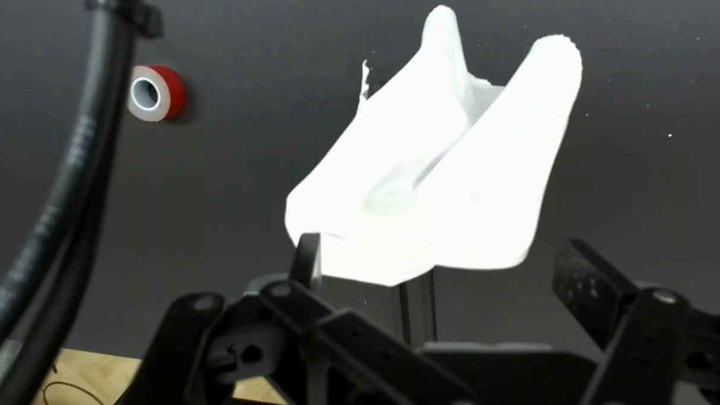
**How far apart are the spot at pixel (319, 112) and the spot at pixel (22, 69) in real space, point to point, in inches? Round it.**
Roughly 13 inches.

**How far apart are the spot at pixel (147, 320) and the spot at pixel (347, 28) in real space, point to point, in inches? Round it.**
Roughly 17 inches.

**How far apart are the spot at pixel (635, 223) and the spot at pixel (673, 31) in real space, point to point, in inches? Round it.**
Roughly 6 inches.

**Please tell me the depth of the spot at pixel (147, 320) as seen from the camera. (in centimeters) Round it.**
Roughly 56 centimeters.

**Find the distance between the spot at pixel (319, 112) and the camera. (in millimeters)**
Roughly 415 millimeters.

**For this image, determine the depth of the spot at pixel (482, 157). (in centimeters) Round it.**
Roughly 16 centimeters.

